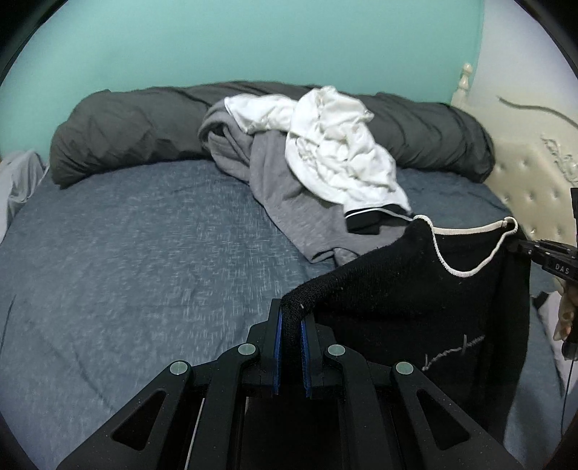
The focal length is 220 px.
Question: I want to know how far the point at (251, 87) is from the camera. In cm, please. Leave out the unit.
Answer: 57.8

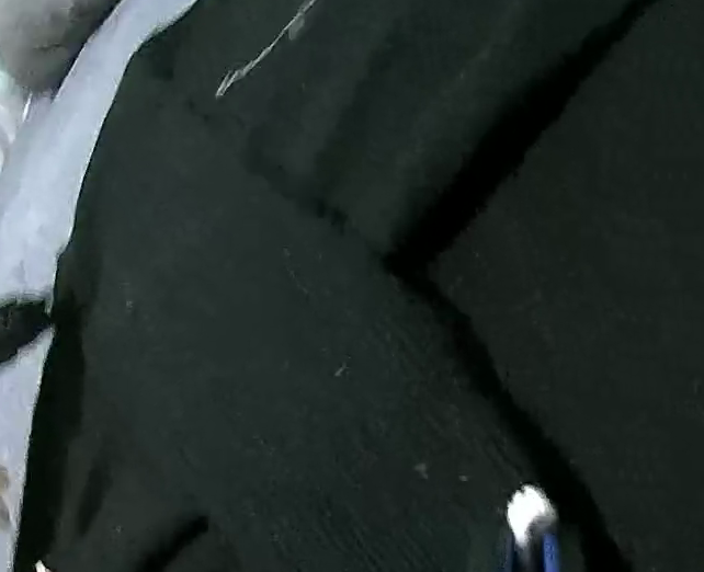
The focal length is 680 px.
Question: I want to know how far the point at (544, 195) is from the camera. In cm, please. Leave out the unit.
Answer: 15.5

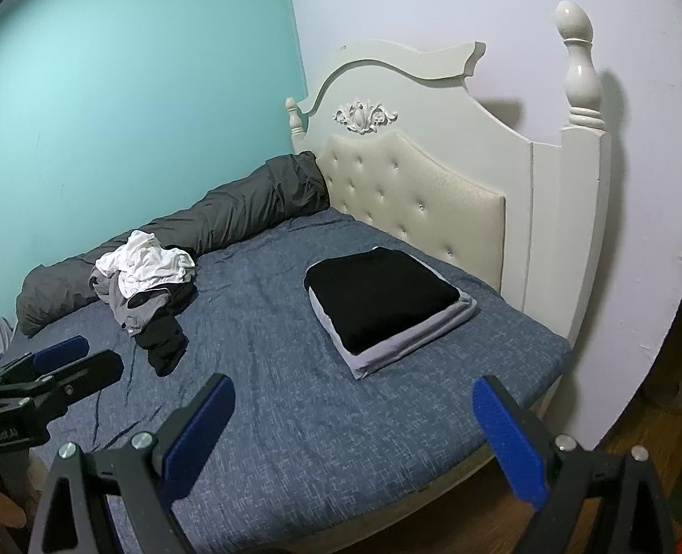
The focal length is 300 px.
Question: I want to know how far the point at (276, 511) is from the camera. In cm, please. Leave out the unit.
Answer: 31.2

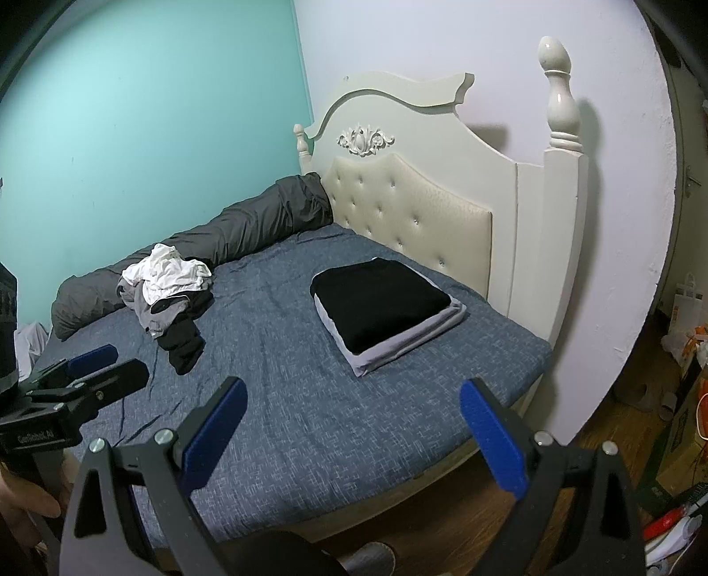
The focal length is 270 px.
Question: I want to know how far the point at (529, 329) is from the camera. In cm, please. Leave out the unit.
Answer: 51.4

